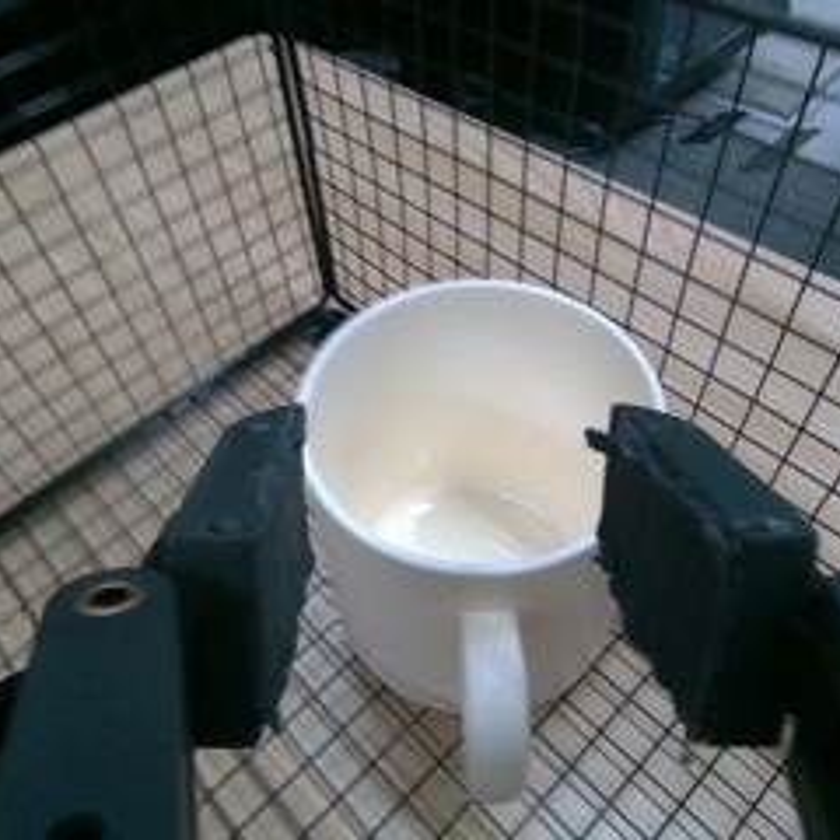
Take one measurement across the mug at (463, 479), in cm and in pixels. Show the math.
True span ≈ 10.7 cm
Opposite edges: (419, 700), (504, 282)
Span in pixels = sqrt((504 - 419)^2 + (700 - 282)^2) = 427 px
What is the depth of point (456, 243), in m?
0.35
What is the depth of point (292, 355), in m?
0.32
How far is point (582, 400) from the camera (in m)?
0.20
